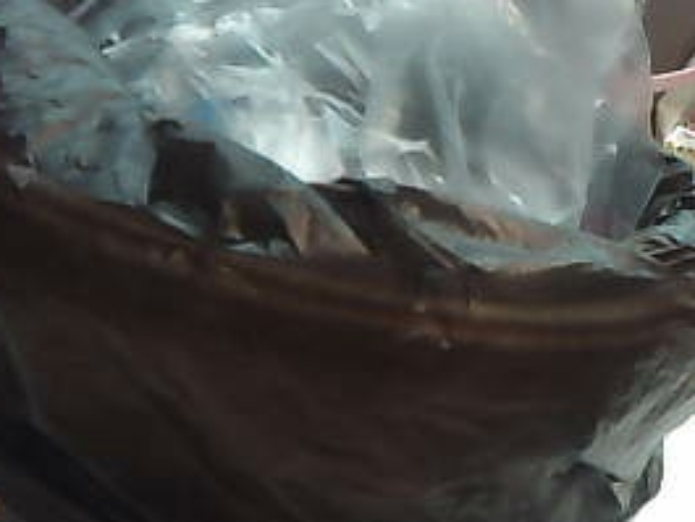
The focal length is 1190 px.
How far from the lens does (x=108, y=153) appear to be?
25.1cm

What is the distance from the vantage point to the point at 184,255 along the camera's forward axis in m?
0.233

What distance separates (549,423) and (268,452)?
0.200ft

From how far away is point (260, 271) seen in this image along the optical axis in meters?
0.232

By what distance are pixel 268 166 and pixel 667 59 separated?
0.862 meters

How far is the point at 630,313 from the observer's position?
26.5 centimetres

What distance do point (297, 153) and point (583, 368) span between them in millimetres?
91

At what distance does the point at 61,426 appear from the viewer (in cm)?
25.6

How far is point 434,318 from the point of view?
0.778ft

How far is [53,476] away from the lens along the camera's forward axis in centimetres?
27.0

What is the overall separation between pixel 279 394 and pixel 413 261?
38 millimetres

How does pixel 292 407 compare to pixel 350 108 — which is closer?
pixel 292 407

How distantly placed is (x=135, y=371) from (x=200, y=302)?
2.2 centimetres

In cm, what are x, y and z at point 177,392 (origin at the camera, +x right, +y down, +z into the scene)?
(-3.4, 2.6, 24.4)

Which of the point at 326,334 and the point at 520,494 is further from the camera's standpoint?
the point at 520,494

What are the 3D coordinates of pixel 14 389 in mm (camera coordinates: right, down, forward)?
(-70, 28, 266)

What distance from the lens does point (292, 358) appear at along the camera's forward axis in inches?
9.29

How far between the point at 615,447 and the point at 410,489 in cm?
6.2

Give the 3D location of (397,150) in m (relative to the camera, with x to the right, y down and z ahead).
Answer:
(0.011, -0.024, 0.262)

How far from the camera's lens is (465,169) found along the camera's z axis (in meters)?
0.260
